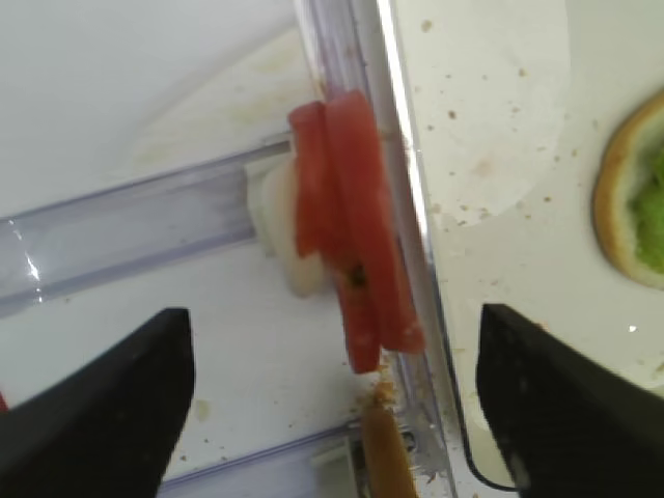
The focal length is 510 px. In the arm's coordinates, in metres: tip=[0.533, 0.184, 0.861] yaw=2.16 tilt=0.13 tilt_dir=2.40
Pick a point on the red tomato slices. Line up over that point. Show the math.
Red tomato slices: at (353, 270)
Where the gripper would land: (322, 285)
Error right in the image ≈ 0.010 m
Error up in the image ≈ 0.004 m
Image right, in the arm's axes = (cos(yaw), sin(yaw)) = (cos(2.16), sin(2.16)) = (-0.556, 0.831)
Image up, in the arm's axes = (-sin(yaw), cos(yaw)) = (-0.831, -0.556)
Move = error right * image right + error up * image up = 0.010 * (-0.556, 0.831) + 0.004 * (-0.831, -0.556) = (-0.009, 0.006) m
Target = tip + move = (0.533, 0.184) + (-0.009, 0.006) = (0.524, 0.190) m
Distance to move = sqrt((-0.009)^2 + 0.006^2) = 0.011 m
Lined up before moving (within 0.02 m)? 0.011 < 0.02, so yes
